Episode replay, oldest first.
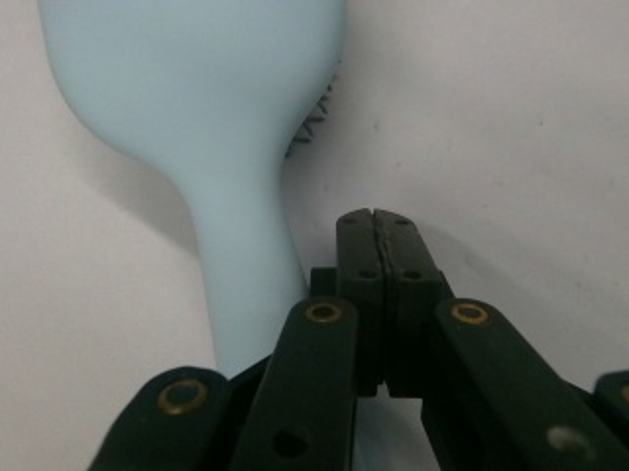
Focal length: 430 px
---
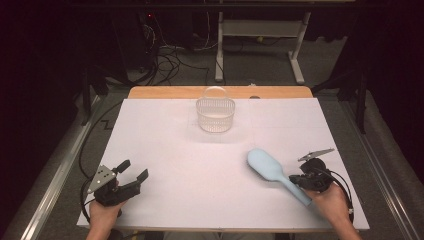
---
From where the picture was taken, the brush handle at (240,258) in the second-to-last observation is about 0.09 metres away.
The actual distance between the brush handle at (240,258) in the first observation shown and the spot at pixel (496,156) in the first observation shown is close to 0.08 metres.
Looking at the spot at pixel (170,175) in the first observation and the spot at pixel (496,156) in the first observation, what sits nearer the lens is the spot at pixel (170,175) in the first observation.
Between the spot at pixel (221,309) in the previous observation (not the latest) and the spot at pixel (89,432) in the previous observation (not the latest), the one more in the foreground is the spot at pixel (221,309) in the previous observation (not the latest).
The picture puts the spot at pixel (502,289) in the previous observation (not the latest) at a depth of 0.11 metres.
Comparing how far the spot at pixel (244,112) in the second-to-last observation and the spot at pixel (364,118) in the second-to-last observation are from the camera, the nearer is the spot at pixel (244,112) in the second-to-last observation.
